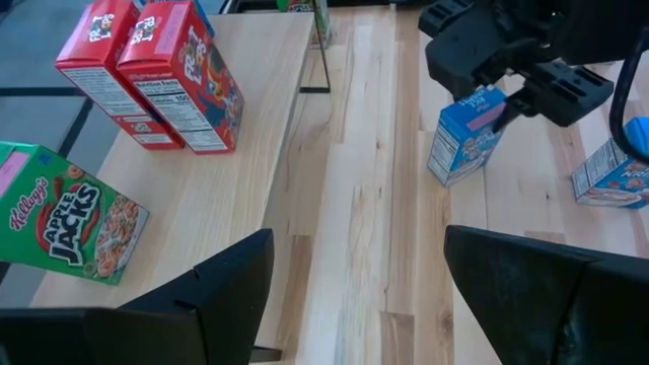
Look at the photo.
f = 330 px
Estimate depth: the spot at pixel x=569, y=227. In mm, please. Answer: 401
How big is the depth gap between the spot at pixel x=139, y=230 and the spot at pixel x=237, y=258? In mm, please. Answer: 226
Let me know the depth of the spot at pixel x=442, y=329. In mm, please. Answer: 369
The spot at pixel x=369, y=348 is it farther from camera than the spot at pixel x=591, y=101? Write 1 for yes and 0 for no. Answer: 1
